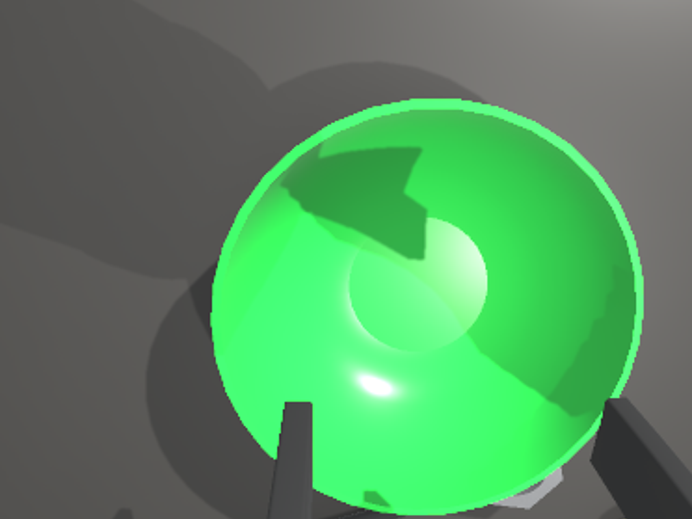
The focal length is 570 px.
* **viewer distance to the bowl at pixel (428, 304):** 10 inches
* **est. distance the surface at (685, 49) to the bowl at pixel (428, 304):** 7 inches
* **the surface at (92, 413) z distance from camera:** 10 inches
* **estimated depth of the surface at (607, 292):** 8 inches
